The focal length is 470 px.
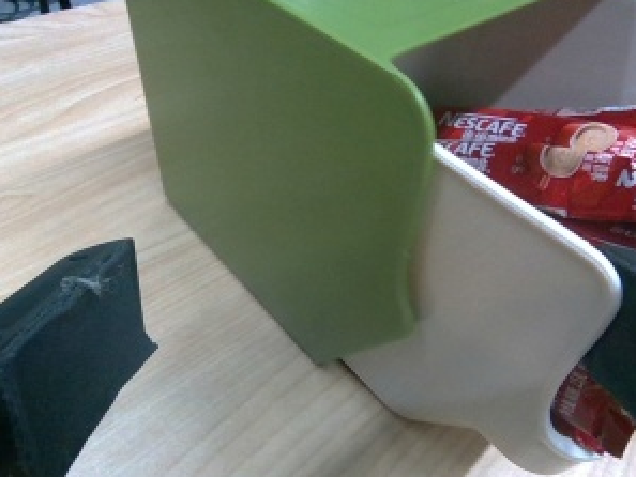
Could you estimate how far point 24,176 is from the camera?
243 millimetres

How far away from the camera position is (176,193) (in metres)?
0.220

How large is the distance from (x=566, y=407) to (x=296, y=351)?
10.7 centimetres

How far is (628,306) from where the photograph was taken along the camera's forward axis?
7.4cm

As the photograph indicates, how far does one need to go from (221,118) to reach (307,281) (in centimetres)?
6.1

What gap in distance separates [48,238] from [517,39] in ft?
0.731

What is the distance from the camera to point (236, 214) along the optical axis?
178 millimetres

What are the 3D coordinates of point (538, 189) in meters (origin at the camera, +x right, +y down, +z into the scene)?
(0.065, -0.015, 0.138)

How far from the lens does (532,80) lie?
7.77 inches

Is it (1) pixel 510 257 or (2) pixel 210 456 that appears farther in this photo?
(2) pixel 210 456

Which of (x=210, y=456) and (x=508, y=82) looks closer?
(x=210, y=456)

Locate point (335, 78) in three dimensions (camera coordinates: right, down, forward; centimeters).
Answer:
(0.4, -3.5, 10.3)

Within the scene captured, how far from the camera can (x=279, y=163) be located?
13.7cm

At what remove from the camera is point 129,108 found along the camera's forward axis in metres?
0.292

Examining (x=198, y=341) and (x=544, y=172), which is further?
(x=198, y=341)

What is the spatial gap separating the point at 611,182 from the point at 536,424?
0.213ft

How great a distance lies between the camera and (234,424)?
0.169 meters

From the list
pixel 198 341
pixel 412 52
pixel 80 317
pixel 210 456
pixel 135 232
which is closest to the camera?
pixel 80 317

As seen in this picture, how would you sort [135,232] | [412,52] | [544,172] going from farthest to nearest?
[135,232], [544,172], [412,52]

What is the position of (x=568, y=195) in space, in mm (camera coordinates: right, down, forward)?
(70, -12, 130)

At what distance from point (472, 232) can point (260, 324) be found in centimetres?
12.7

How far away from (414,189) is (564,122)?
72 mm

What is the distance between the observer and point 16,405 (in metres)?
0.056
